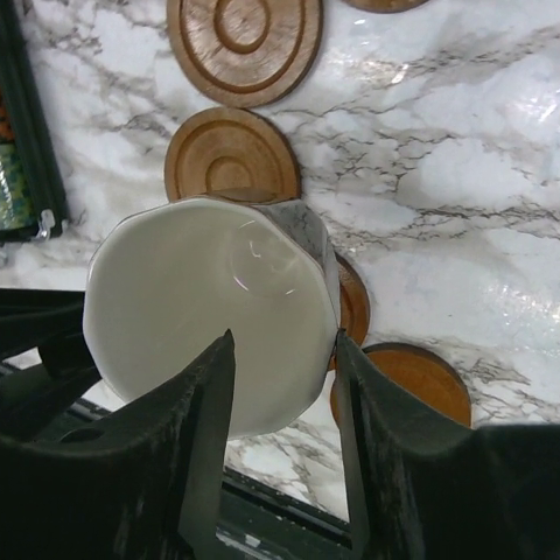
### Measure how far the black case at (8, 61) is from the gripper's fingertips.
The gap is 14 in.

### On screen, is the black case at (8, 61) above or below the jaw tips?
The black case at (8, 61) appears above the jaw tips in the camera image.

